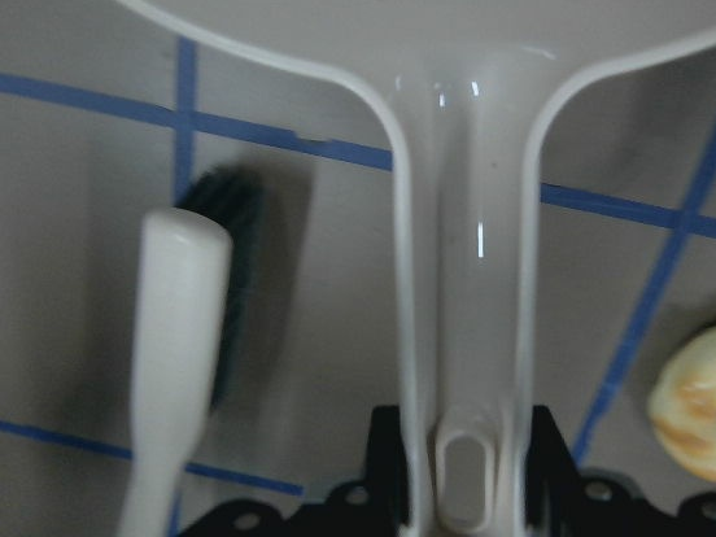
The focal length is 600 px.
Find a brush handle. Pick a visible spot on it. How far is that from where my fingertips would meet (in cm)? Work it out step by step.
Where the fingertips would meet: pixel (462, 444), depth: about 16.0 cm
Brush handle: pixel (186, 248), depth: about 24.5 cm
Forward = object depth - fingertip depth = 24.5 - 16.0 = 8.5 cm
Right of the fingertips: about -10.6 cm
Down from the fingertips: about -4.9 cm
Total distance = sqrt(forward^2 + right^2 + down^2) = sqrt(8.5^2 + (-10.6)^2 + (-4.9)^2) = 14.4 cm
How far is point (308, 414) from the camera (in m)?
0.361
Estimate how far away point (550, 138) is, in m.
0.274
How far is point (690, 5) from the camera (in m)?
0.133
